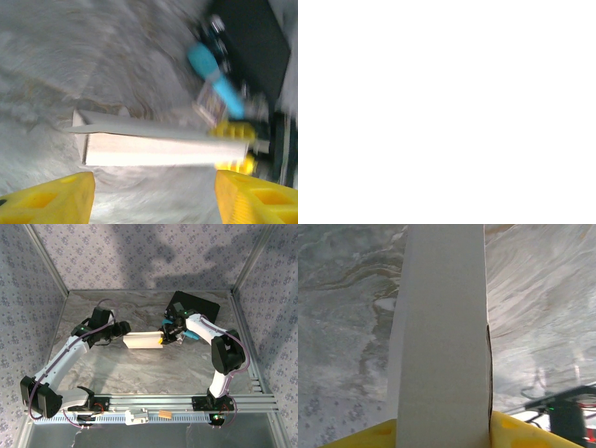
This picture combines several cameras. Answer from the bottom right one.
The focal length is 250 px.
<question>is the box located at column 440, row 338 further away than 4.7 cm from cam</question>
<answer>Yes.</answer>
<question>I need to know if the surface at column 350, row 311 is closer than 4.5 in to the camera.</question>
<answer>No.</answer>
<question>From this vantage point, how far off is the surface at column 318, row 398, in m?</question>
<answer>0.685</answer>
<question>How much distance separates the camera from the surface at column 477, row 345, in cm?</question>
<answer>8.1</answer>
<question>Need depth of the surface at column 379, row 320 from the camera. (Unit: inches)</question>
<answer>9.3</answer>
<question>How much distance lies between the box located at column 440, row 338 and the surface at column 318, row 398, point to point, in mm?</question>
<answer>720</answer>
